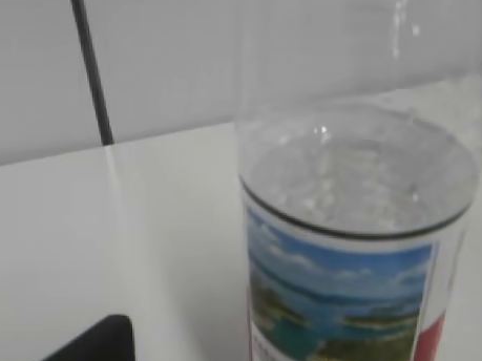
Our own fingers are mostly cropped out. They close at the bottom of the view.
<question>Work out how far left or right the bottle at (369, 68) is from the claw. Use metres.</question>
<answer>0.046 metres to the right</answer>
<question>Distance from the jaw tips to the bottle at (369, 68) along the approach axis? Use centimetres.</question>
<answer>38.4 centimetres</answer>
